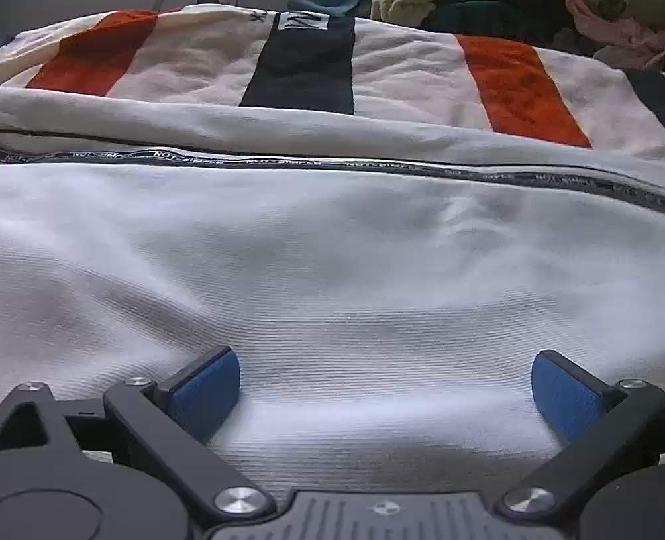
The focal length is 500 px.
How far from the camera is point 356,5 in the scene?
1210 mm

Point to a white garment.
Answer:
(355, 279)

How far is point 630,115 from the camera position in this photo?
0.43m

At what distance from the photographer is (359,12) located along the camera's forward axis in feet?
3.92

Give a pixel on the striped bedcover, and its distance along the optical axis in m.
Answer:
[502,82], 0.436 m

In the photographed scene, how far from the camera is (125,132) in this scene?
0.27m

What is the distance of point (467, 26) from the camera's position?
3.400 ft

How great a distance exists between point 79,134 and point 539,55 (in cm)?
48.5

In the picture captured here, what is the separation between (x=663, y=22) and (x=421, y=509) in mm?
1439

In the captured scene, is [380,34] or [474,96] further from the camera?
[380,34]

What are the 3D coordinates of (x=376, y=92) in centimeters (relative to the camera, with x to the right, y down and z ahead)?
(3.6, -15.4, 40.6)

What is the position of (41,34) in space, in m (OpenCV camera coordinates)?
(-0.336, -0.252, 0.433)

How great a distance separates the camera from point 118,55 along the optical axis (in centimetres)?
39.3

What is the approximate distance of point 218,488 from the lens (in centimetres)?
6.9

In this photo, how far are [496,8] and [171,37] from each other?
2.987 feet

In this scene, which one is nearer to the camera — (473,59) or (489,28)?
(473,59)

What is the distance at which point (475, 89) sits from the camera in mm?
423

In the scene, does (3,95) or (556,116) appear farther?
(556,116)
